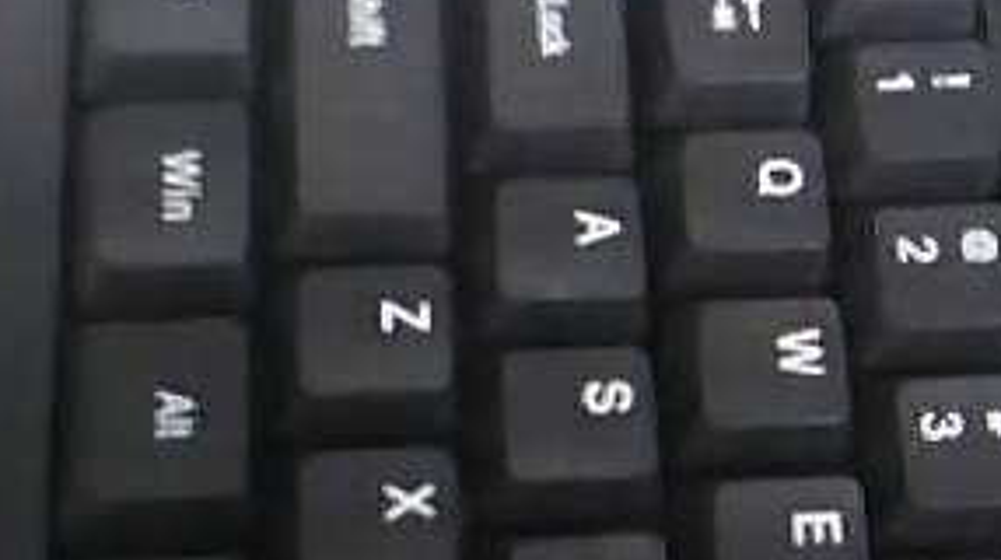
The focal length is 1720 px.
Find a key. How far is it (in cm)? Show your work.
Location: (152, 393)
Edge pixels: (155, 323), (155, 544)
Apparent size = 544 − 323 = 221 px
Physical size ≈ 2.1 cm
Depth = focal length × physical size / apparent size = 1720 × 2.1 / 221 = 16.3 cm
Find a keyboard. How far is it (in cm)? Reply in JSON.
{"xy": [502, 341], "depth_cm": 16.8}
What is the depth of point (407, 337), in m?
0.165
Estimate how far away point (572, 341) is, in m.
0.169
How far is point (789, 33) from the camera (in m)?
0.180
